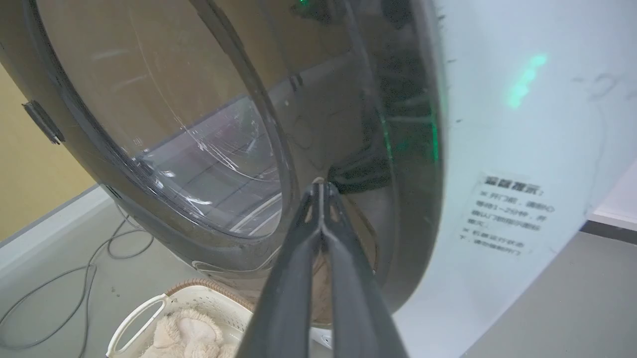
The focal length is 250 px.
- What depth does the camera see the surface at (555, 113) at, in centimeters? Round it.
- I'd say 8 cm.
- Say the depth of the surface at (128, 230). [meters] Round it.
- 0.81 m, roughly.
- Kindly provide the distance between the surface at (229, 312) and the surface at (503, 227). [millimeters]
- They're about 484 mm apart.
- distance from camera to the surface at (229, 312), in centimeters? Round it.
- The surface at (229, 312) sits about 46 cm away.
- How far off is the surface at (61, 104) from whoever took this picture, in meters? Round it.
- It's 0.29 m away.
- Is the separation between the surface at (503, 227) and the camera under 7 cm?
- No
